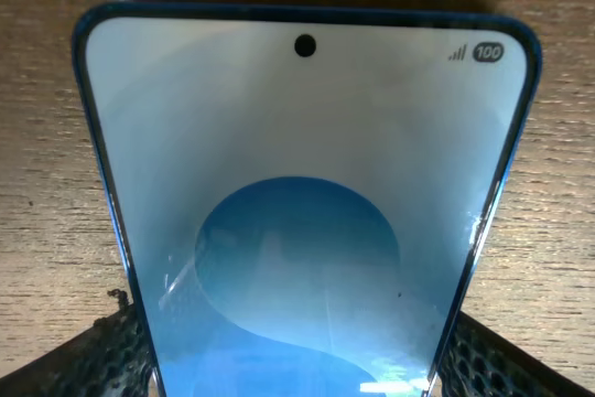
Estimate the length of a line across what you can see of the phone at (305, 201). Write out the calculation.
Real size ≈ 7.9 cm
Edges: (108, 199), (495, 204)
Size in the image = √((495 - 108)² + (204 - 199)²) = 387 px
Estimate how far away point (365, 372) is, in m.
0.09
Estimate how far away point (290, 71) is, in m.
0.06
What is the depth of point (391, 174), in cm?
6.9
